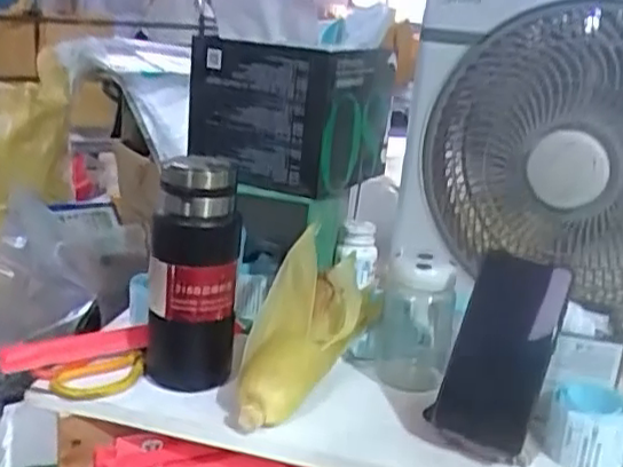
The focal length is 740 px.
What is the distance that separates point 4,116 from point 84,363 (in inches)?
38.32

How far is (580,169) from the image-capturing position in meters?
0.727

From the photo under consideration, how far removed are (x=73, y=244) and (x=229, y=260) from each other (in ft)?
3.154

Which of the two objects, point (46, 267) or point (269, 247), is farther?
point (46, 267)

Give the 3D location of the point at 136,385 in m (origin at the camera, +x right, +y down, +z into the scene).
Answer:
(-0.162, 0.141, 0.683)

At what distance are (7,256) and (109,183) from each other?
1.189m

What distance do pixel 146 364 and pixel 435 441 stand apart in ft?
0.936

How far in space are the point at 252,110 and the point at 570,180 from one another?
0.324 m

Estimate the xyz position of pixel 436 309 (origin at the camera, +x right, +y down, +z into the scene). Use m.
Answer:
(0.137, 0.083, 0.816)

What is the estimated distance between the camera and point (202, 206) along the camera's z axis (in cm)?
64.2

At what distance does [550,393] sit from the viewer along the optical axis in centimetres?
68.8

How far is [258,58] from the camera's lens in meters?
0.755

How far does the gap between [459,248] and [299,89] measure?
28.8 centimetres

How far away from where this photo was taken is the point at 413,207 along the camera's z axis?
1.019 metres

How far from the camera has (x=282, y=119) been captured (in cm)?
75.5

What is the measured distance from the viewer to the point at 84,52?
62.86 inches

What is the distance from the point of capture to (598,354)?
67.7cm

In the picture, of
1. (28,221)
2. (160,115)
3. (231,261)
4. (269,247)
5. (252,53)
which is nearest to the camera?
(231,261)

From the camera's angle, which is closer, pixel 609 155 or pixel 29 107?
pixel 609 155

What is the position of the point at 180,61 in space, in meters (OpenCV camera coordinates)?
(-0.236, -0.310, 1.329)

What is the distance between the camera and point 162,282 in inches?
25.89

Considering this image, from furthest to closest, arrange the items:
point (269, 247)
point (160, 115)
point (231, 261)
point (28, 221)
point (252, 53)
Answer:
point (28, 221) > point (160, 115) > point (269, 247) > point (252, 53) > point (231, 261)

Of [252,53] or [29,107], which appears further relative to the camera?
[29,107]
